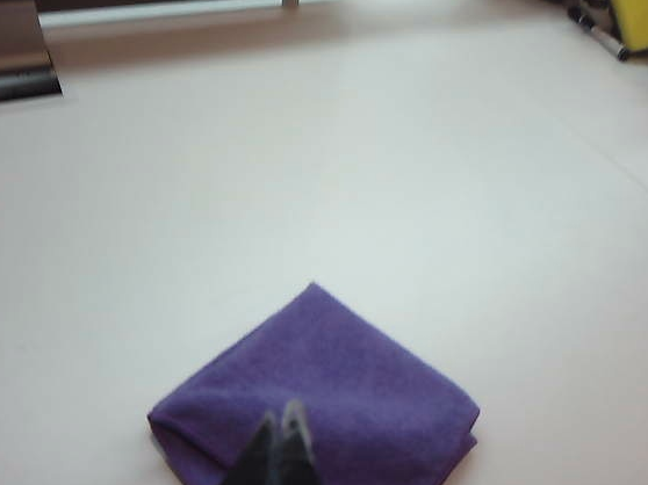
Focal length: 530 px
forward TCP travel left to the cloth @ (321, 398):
16.5 cm
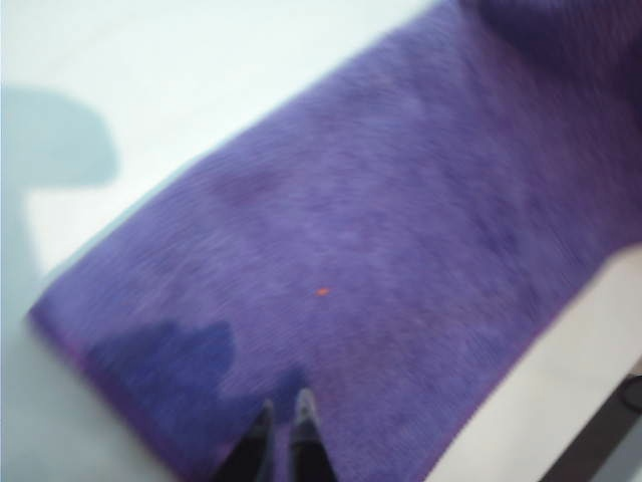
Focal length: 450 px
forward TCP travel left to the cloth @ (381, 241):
9.0 cm
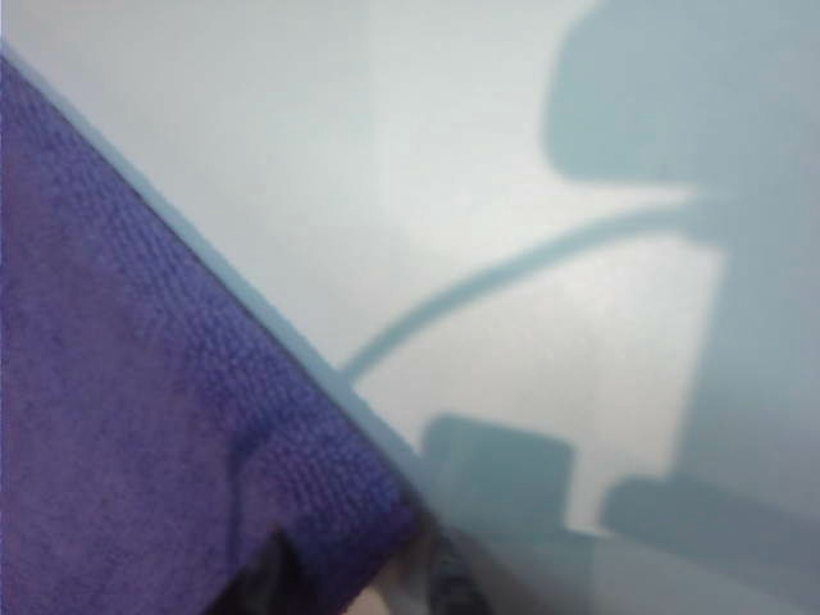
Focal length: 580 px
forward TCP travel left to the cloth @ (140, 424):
3.1 cm
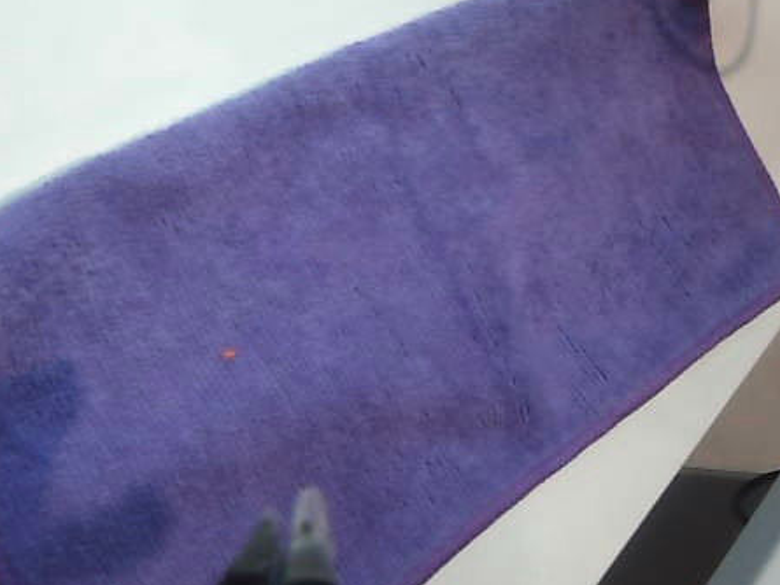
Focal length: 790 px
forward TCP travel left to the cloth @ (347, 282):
12.5 cm
